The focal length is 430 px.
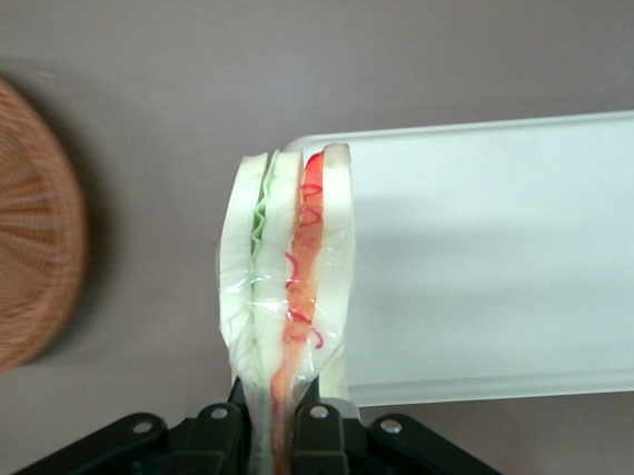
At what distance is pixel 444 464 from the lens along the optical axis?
0.09 metres

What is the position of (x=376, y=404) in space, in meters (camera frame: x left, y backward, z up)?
(-0.060, -0.433, -0.168)

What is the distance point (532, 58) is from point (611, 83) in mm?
72

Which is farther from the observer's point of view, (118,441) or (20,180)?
(20,180)

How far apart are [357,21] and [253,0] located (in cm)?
9.1

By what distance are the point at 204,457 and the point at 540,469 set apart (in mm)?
478

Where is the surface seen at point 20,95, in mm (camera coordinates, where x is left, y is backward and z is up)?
(267, -385, 128)

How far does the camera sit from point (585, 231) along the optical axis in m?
0.39

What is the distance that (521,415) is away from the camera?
43.4 cm

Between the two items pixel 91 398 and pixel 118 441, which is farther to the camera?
pixel 91 398

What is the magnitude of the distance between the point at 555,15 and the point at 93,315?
502mm

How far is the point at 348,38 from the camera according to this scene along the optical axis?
1.218 ft

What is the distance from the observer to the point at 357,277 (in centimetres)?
40.9

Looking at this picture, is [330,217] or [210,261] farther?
[210,261]

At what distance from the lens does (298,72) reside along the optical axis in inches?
14.87

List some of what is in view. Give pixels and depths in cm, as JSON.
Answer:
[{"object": "basket", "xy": [11, 224], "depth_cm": 39.5}]

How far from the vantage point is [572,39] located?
0.37 metres

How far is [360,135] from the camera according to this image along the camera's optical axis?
384 millimetres
